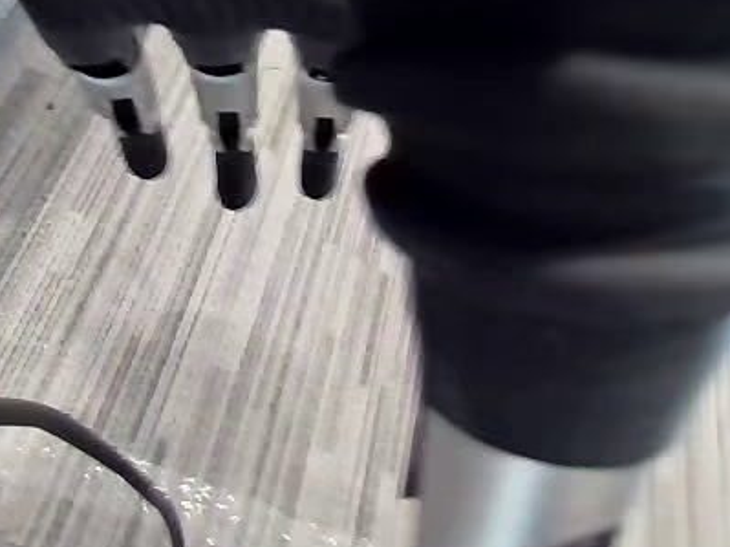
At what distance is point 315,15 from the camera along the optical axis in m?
0.076

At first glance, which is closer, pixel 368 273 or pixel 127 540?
pixel 127 540

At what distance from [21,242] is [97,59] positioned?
0.546m

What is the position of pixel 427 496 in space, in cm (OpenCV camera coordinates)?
(1.3, 4.7, 11.9)

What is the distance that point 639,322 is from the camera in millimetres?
65

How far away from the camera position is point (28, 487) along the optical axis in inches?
19.62

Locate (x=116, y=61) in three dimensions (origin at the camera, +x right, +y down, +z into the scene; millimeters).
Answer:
(-51, -44, 109)

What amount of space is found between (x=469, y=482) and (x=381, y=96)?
2.88 inches

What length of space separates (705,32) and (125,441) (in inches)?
24.01

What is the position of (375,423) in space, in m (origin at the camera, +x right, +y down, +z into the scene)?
(0.012, 0.196, 0.726)

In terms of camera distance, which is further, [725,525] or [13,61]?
[725,525]

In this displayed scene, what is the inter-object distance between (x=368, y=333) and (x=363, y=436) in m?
0.132

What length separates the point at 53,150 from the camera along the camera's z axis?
596mm

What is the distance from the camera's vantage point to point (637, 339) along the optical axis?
0.219 ft

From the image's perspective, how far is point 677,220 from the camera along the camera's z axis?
61 millimetres

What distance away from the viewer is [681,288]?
6.2 centimetres

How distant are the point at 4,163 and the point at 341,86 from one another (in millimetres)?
641

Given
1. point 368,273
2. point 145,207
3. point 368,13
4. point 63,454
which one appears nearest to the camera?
point 368,13

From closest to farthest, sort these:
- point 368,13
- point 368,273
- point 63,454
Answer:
point 368,13, point 63,454, point 368,273

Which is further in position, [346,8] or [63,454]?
[63,454]

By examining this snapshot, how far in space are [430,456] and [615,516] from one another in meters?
0.033

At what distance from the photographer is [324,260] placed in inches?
29.35

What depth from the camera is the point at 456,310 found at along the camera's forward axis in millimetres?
73
